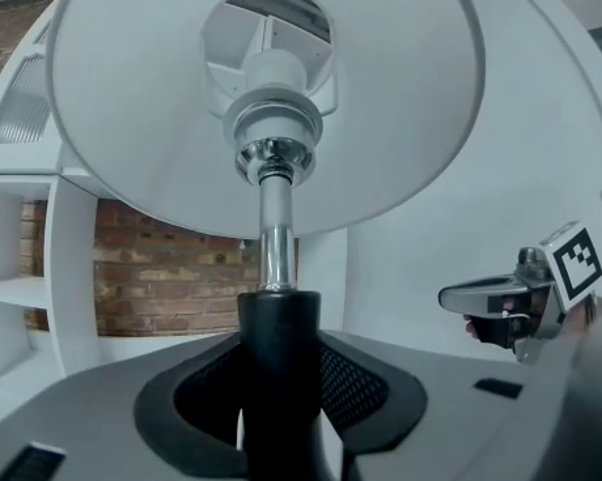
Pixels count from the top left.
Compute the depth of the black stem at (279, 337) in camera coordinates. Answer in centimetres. 8.3 cm
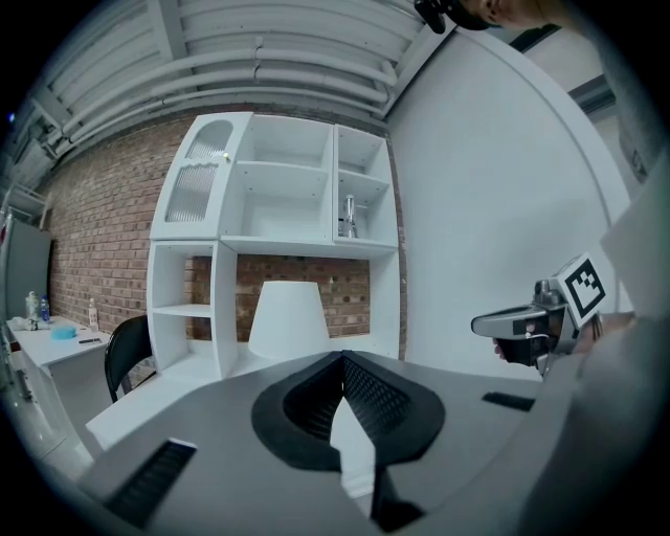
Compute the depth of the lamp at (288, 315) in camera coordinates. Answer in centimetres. 32.3 cm
